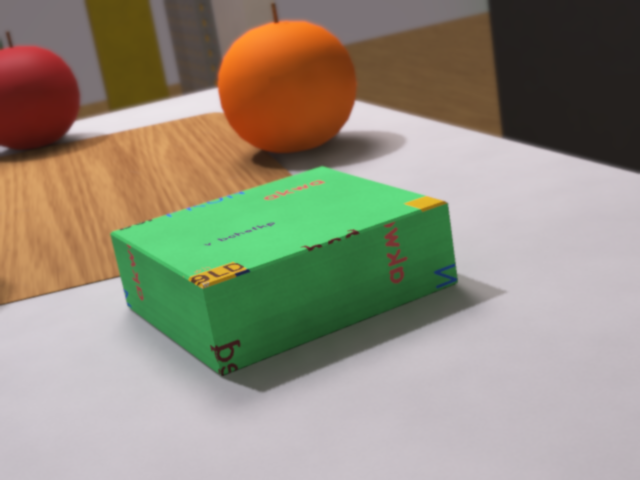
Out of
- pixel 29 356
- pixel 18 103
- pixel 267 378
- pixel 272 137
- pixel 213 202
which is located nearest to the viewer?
pixel 267 378

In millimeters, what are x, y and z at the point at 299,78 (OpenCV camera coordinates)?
(-10, -77, 493)

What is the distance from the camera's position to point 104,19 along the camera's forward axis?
10.582ft

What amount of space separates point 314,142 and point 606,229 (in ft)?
0.636

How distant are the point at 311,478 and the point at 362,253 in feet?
0.296

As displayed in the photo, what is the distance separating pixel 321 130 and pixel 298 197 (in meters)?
0.162

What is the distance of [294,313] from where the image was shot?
0.302 meters

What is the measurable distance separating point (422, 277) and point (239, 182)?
0.615ft

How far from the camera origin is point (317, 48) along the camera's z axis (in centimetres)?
49.9

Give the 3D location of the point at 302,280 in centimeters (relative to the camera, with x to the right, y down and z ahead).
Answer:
(-0.5, 1.2, 30.1)

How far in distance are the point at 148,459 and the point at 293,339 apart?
2.50 inches

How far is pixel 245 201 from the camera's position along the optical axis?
35.8 cm

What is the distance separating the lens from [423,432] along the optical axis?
0.247m

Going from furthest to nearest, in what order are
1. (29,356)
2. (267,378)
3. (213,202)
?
(213,202) > (29,356) > (267,378)

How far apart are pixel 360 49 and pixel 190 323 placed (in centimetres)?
501.3

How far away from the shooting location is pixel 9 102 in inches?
24.17

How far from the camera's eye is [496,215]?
389 millimetres

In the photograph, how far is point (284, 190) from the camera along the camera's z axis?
363 mm

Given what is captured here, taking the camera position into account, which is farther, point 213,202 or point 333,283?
point 213,202

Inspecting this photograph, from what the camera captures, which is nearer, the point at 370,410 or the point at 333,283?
the point at 370,410

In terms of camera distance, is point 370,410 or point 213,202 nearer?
point 370,410

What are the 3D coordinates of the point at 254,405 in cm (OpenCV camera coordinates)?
(-1.7, 4.4, 27.5)

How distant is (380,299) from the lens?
31.7 centimetres
